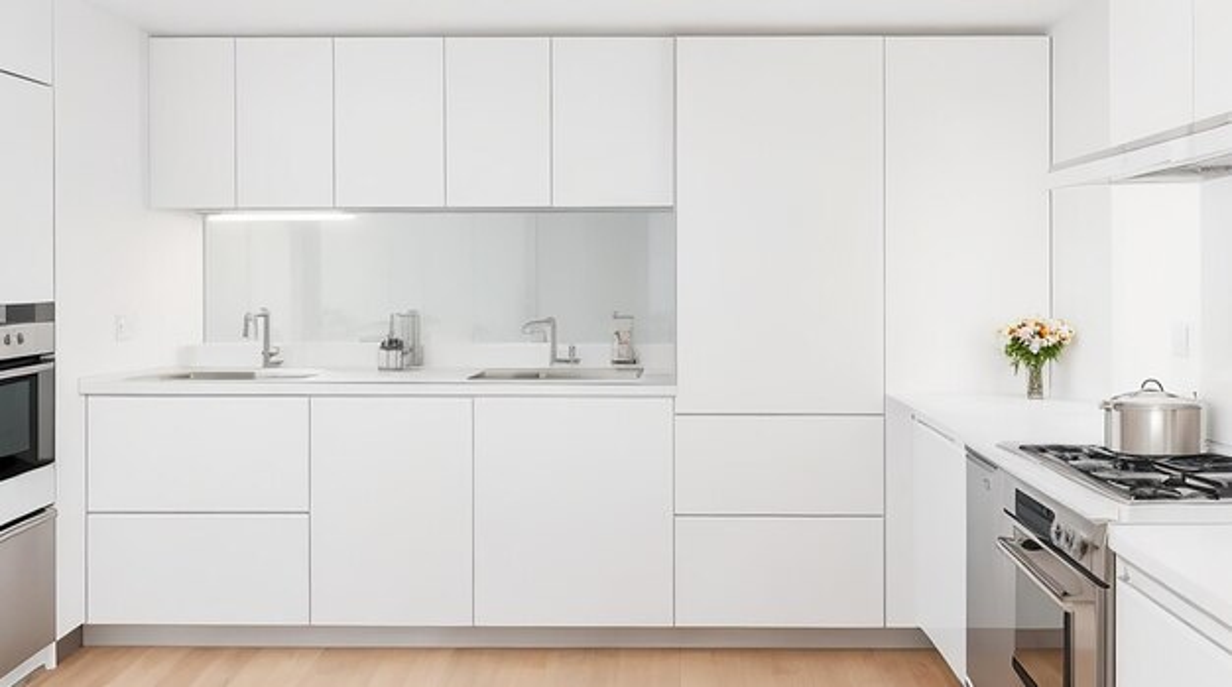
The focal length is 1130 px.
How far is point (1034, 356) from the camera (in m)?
3.828
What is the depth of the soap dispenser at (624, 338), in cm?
459.8
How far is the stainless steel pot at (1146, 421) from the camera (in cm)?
258.4
